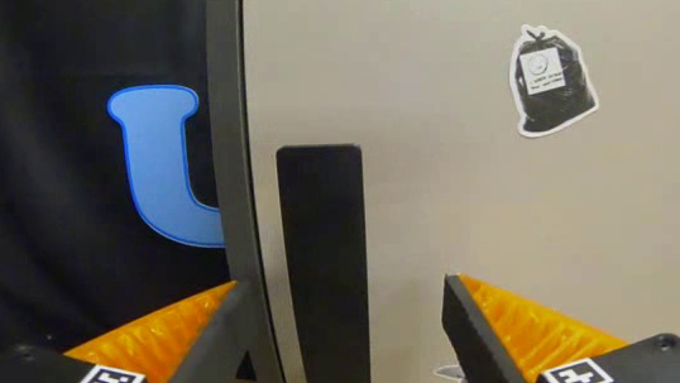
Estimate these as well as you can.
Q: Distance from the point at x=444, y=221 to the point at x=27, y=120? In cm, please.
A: approx. 64.3 centimeters
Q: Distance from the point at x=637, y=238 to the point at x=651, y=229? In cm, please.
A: approx. 1.1 centimeters
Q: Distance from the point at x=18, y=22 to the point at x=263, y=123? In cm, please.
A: approx. 62.9 centimeters
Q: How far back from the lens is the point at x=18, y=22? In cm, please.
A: approx. 46.5 centimeters
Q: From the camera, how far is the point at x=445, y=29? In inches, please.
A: approx. 6.1 inches
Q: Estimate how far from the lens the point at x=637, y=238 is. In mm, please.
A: approx. 186 millimeters
